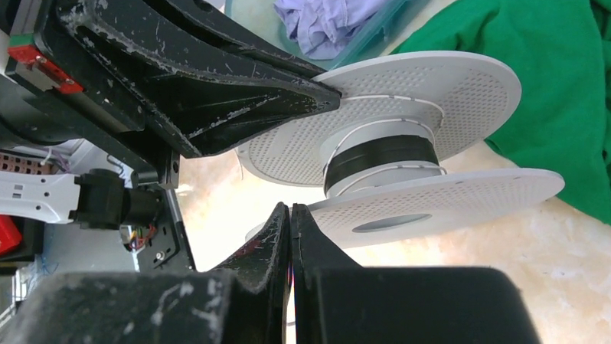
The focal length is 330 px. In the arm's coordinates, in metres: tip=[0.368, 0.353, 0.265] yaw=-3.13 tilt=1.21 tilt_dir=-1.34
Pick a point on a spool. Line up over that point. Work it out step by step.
Spool: pixel (427, 100)
Going straight down, the gripper lands at: (339, 219)
Gap right in the image ≈ 0.054 m
Gap up in the image ≈ 0.066 m
Image right, in the arm's axes = (cos(yaw), sin(yaw)) = (cos(-3.13), sin(-3.13)) = (-1.000, -0.012)
Image up, in the arm's axes = (-sin(yaw), cos(yaw)) = (0.012, -1.000)
Move = gap right × image right + gap up × image up = 0.054 × (-1.000, -0.012) + 0.066 × (0.012, -1.000) = (-0.053, -0.067) m
Goal = tip + move = (0.368, 0.353) + (-0.053, -0.067) = (0.315, 0.286) m
Length of the move = √((-0.053)² + (-0.067)²) = 0.085 m
Lined up to begin with (within 0.02 m)? 0.085 ≥ 0.02, so no
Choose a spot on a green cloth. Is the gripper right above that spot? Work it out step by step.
Green cloth: pixel (544, 22)
Going straight down, the gripper lands at: (339, 219)
Gap right in the image ≈ 0.141 m
Gap up in the image ≈ 0.172 m
Image right, in the arm's axes = (cos(yaw), sin(yaw)) = (cos(-3.13), sin(-3.13)) = (-1.000, -0.012)
Image up, in the arm's axes = (-sin(yaw), cos(yaw)) = (0.012, -1.000)
Move = gap right × image right + gap up × image up = 0.141 × (-1.000, -0.012) + 0.172 × (0.012, -1.000) = (-0.139, -0.174) m
Goal = tip + move = (0.368, 0.353) + (-0.139, -0.174) = (0.229, 0.179) m
Length of the move = √((-0.139)² + (-0.174)²) = 0.223 m
Lined up (within 0.02 m)? 0.223 ≥ 0.02, so no
